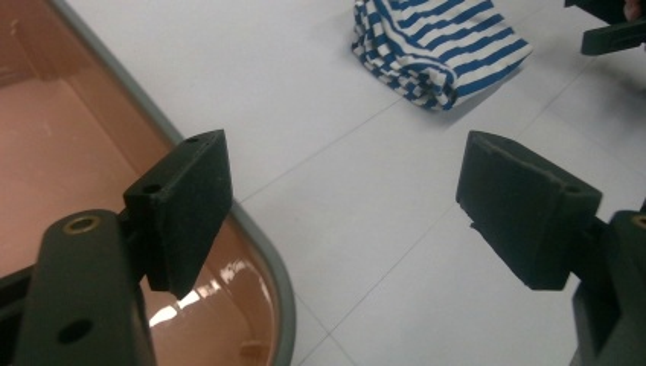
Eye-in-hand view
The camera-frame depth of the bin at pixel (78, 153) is twenty centimetres.
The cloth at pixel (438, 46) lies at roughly twenty-nine centimetres from the camera.
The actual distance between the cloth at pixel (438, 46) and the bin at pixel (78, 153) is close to twenty-nine centimetres.
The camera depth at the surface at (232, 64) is twenty-seven centimetres.
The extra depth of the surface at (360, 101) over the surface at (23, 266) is eleven centimetres.
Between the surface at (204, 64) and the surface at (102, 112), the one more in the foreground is the surface at (102, 112).
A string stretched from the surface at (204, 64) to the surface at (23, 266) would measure eighteen centimetres.
